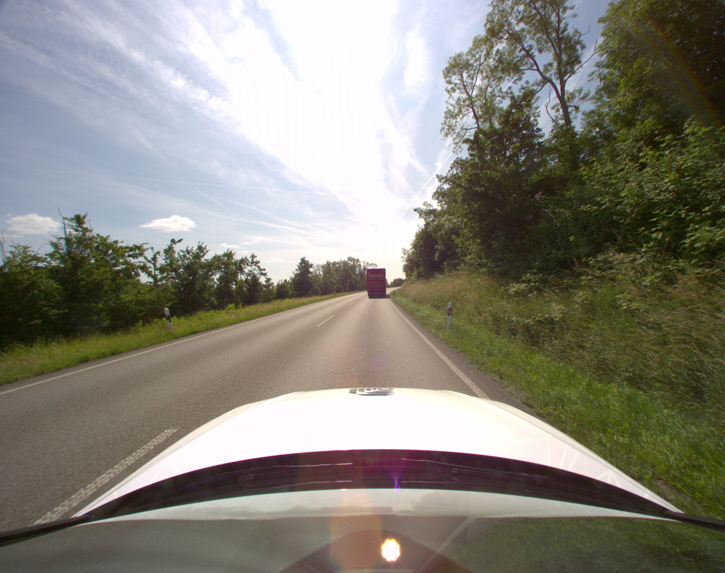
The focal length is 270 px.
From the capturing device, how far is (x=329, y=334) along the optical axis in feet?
29.0

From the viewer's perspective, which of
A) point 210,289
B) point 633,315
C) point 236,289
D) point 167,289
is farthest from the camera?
point 236,289

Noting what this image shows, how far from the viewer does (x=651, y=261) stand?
235 inches

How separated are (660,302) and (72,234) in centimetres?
3199

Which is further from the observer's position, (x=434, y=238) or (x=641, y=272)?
(x=434, y=238)

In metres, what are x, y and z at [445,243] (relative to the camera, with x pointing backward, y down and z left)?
(-27.54, -4.17, -7.95)

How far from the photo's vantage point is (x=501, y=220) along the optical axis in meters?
13.6

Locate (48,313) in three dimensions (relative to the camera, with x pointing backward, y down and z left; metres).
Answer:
(-14.90, 1.53, 17.50)

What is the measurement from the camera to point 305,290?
75.1 metres

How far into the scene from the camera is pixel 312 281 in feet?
262

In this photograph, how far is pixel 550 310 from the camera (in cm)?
710

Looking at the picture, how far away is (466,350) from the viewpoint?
6201 mm

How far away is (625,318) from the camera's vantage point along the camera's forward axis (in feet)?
16.5

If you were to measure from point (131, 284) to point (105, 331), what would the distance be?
6.12 metres

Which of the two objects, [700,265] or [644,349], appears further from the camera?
[700,265]

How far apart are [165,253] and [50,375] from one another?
1110 inches

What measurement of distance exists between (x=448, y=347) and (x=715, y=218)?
5.96m

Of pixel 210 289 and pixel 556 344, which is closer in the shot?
pixel 556 344

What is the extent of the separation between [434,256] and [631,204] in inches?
924

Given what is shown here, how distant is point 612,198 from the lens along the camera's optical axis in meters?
8.12

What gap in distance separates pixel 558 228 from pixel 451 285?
27.9 feet

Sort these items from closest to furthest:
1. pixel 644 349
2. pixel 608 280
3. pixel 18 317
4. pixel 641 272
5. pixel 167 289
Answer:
pixel 644 349 → pixel 641 272 → pixel 608 280 → pixel 18 317 → pixel 167 289

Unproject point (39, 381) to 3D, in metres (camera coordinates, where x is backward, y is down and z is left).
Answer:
(-4.96, 1.74, 6.01)
